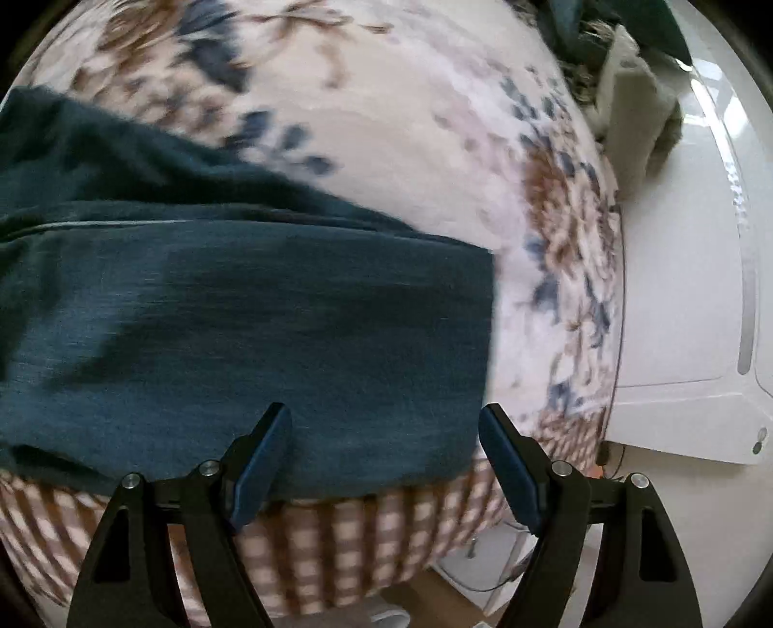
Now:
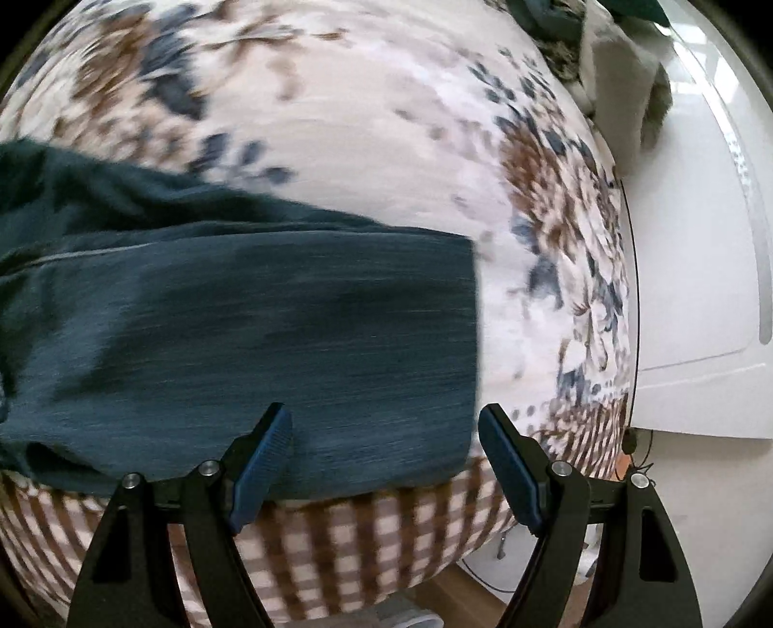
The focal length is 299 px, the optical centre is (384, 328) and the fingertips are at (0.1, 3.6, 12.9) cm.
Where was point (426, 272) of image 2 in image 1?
[455, 281]
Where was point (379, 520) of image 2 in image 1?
[381, 518]
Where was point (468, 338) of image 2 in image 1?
[480, 347]
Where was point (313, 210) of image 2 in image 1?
[354, 208]
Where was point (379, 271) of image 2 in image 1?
[408, 276]
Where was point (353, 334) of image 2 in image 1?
[371, 336]
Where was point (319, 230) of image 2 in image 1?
[359, 229]
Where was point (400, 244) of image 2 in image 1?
[431, 252]
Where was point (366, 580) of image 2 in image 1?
[363, 575]
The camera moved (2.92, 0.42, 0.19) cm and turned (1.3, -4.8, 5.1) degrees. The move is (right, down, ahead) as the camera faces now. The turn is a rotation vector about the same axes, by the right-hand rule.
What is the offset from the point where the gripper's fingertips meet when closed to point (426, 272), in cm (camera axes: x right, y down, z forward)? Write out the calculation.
In image 1: (455, 281)
Lens distortion: small
Corrected for the turn = (455, 281) rotated by (-1.3, 4.8, -5.1) degrees = (477, 280)
Disparity in x = 477 - 426 = 51 px
Pixels from centre = 477 - 384 = 93 px
Depth = (focal length * move right - pixels from centre * move ahead) / disparity = (299 * 2.92 - 93 * 0.19) / 51 = (873.08 - 17.67) / 51 = 855.41 / 51 = 16.8 cm
Right of the camera = (x - centre x) * depth / focal length = (426 - 384) * 16.8 / 299 = 2.4 cm
Down from the camera = (y - centre y) * depth / focal length = (272 - 328) * 16.8 / 299 = -3.1 cm
Offset = (right, down, depth) - fingertips = (2.4, -3.1, 16.8) - (0.1, 3.6, 12.9) = (2.3, -6.7, 3.9) cm
Between the fingers? no
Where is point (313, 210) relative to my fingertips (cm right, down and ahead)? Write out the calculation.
In image 1: (354, 208)
Lens distortion: small
Corrected for the turn = (354, 208) rotated by (-1.3, 4.8, -5.1) degrees = (369, 219)
Disparity in x = 369 - 313 = 56 px
Pixels from centre = 369 - 384 = -15 px
Depth = (focal length * move right - pixels from centre * move ahead) / disparity = (299 * 2.92 - (-15) * 0.19) / 56 = (873.08 - (-2.85)) / 56 = 875.93 / 56 = 15.6 cm
Right of the camera ~ -4.0 cm
Down from the camera ~ -6.6 cm
Offset = (right, down, depth) - fingertips = (-4.0, -6.6, 15.6) - (0.1, 3.6, 12.9) = (-4.1, -10.2, 2.7) cm
Between the fingers? no
